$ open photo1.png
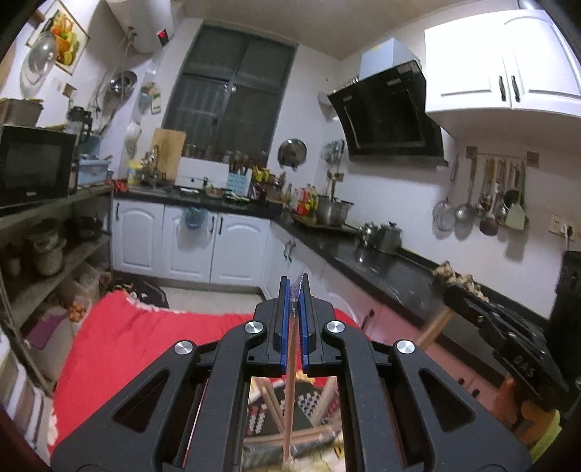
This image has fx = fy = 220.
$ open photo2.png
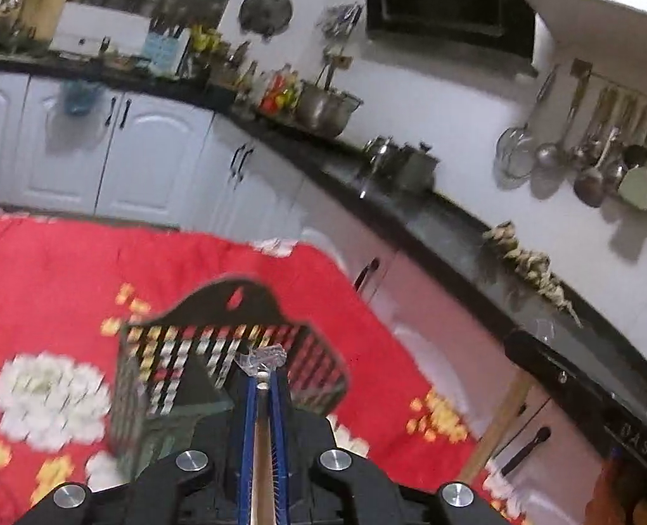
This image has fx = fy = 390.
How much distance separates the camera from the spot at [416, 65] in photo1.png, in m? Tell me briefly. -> Maybe 0.73 metres.
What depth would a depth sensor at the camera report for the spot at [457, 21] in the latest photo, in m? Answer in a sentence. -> The spot at [457, 21] in the latest photo sits about 1.15 metres away.
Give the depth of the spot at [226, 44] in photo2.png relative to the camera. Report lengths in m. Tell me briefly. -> Approximately 1.88 metres.
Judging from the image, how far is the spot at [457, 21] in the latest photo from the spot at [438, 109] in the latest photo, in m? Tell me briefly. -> Best guess: 0.36 metres.
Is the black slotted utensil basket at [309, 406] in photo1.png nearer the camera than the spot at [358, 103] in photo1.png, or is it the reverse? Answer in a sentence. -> The closer one is the black slotted utensil basket at [309, 406] in photo1.png.
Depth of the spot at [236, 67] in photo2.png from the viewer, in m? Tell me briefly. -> Approximately 1.93 metres.
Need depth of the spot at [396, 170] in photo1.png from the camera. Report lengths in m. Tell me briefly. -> Around 1.33 metres.
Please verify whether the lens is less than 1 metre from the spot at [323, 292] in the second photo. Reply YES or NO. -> YES
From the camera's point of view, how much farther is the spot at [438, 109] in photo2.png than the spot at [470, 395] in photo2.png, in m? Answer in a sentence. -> That's about 0.79 metres.
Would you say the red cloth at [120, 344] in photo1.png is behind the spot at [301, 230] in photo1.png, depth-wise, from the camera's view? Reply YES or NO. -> NO
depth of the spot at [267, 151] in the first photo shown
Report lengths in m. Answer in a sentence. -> I'd estimate 2.17 metres.
